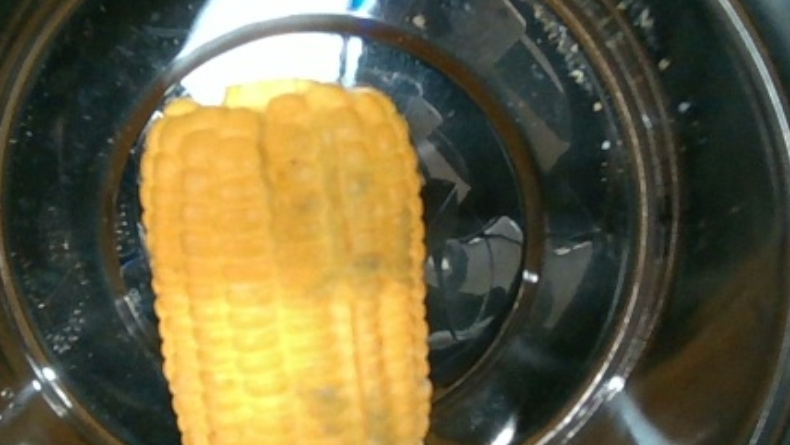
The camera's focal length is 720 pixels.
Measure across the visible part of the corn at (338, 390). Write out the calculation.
Physical span: about 4.6 cm
Edges: (173, 400), (429, 386)
Span in the image = sqrt((429 - 173)^2 + (400 - 386)^2) = 256 px
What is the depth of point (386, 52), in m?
0.20
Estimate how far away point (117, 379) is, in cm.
22.1
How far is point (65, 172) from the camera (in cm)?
20.6
